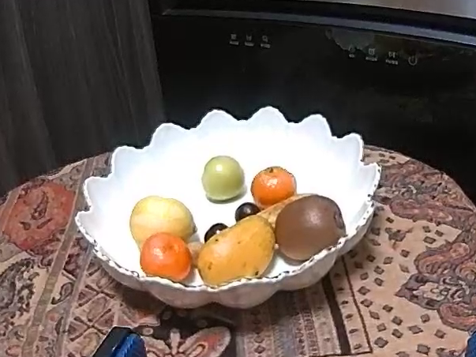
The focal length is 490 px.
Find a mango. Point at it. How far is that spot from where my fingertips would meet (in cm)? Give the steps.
Where the fingertips would meet: pixel (308, 332), depth ≈ 12.9 cm
Mango: pixel (237, 249), depth ≈ 40.0 cm
Forward = object depth − fingertip depth = 40.0 − 12.9 = 27.1 cm
Right of the fingertips ≈ -5.6 cm
Down from the fingertips ≈ 0.7 cm
Distance = √(forward² + right² + down²) = √(27.1² + (-5.6)² + 0.7²) = 27.7 cm
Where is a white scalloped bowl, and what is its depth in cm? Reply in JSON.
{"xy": [346, 161], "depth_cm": 49.6}
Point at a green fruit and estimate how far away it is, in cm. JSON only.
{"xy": [221, 177], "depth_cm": 50.6}
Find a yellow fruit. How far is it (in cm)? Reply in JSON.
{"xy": [162, 218], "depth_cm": 42.8}
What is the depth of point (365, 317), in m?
0.387
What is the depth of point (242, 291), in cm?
34.1
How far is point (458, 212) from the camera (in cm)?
49.5
